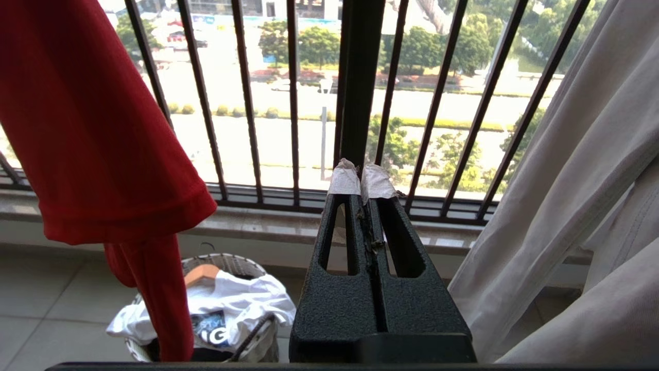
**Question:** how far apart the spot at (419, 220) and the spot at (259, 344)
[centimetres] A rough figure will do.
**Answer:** 62cm.

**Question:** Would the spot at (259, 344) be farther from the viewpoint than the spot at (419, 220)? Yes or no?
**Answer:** No.

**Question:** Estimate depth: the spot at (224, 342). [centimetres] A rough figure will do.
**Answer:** 76cm.

